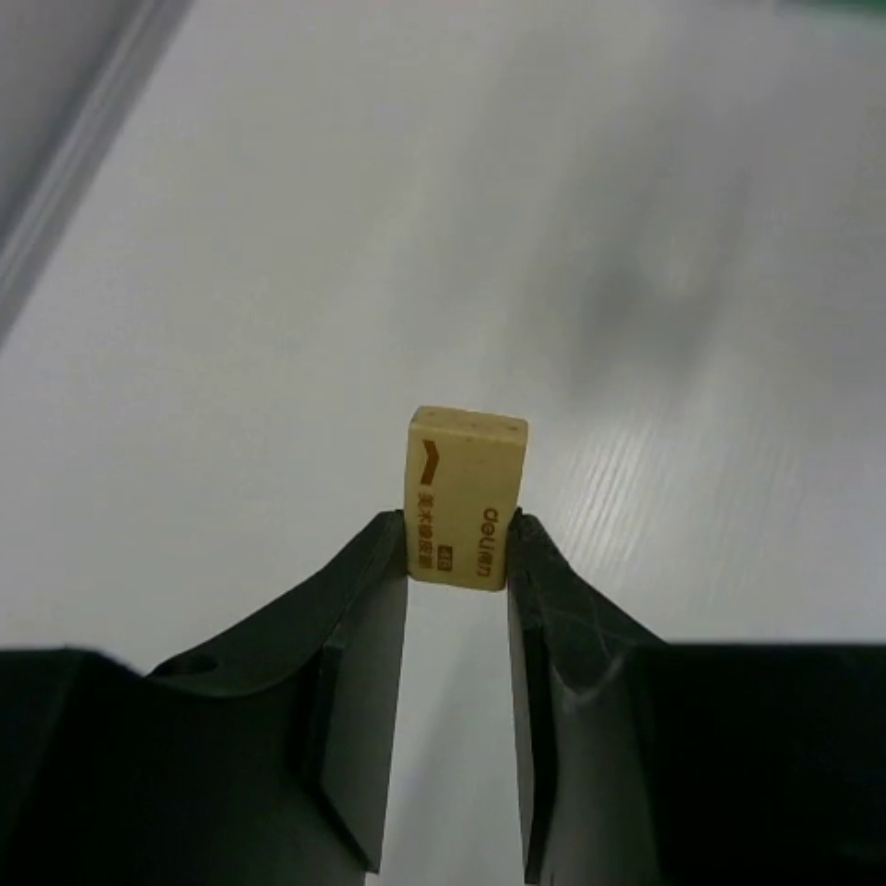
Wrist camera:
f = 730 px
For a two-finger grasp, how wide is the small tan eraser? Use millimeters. Approximately 21 millimetres.
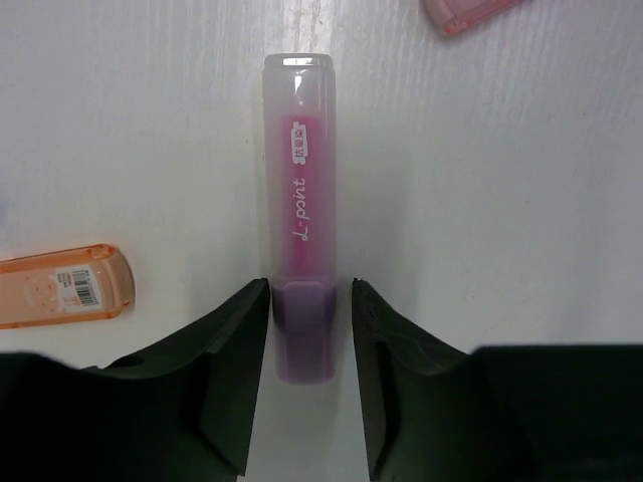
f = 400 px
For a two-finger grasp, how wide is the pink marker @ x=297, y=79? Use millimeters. Approximately 23 millimetres.
